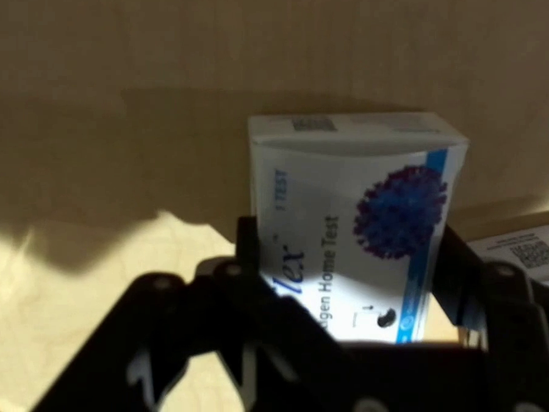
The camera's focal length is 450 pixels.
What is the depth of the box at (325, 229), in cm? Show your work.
Real size ≈ 5.6 cm
Opposite edges: (259, 231), (443, 226)
Size in pixels = √((443 - 259)² + (231 - 226)²) = 184 px
Depth = focal length × real size / size in pixels = 450 × 5.6 / 184 = 13.7 cm
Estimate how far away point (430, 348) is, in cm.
9.6
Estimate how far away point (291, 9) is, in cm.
14.1
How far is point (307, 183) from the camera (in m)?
0.130
